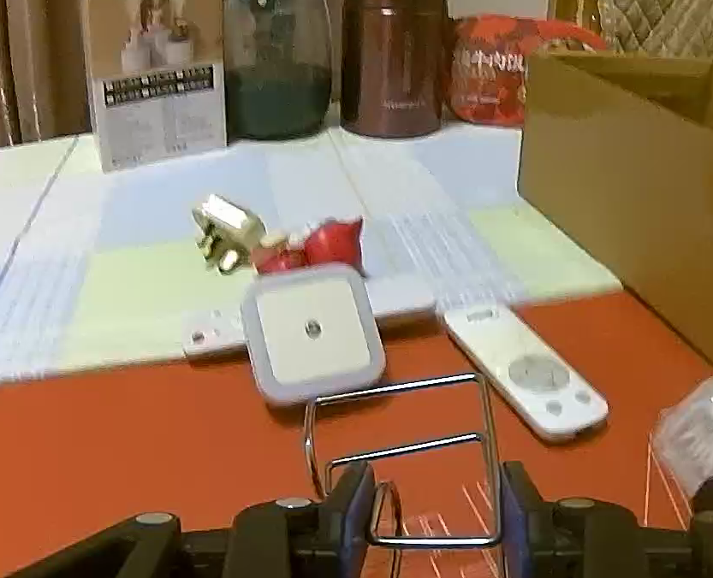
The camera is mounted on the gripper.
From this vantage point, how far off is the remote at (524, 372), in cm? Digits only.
31.5
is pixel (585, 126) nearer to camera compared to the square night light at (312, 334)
No.
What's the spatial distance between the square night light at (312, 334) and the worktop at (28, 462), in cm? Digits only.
16.0
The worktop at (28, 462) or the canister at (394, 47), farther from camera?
canister
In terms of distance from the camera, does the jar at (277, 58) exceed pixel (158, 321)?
Yes.
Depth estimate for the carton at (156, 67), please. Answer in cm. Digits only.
56.3
